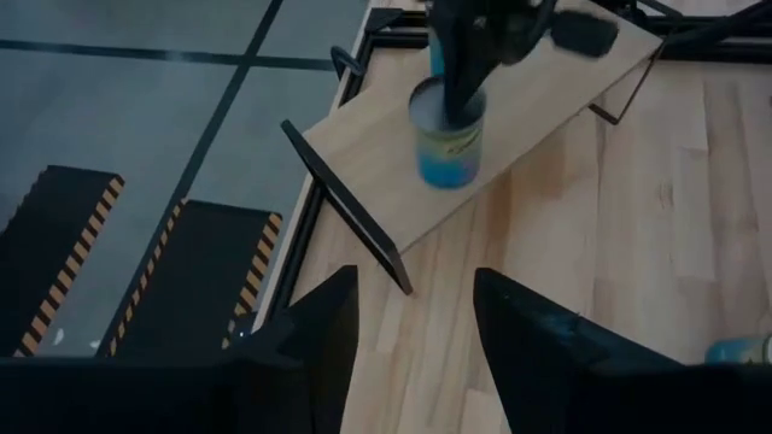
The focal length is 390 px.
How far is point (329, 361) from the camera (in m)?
0.07
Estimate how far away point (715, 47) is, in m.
0.58
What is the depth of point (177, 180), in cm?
169.9
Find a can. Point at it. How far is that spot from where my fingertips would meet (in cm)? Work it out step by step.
Where the fingertips would meet: pixel (424, 289), depth ≈ 11.0 cm
Can: pixel (449, 140), depth ≈ 33.8 cm
Ahead = object depth - fingertip depth = 33.8 - 11.0 = 22.8 cm
Right of the fingertips ≈ 4.2 cm
Down from the fingertips ≈ -8.9 cm
Straight-line distance = sqrt(ahead^2 + right^2 + down^2) = sqrt(22.8^2 + 4.2^2 + (-8.9)^2) = 24.8 cm
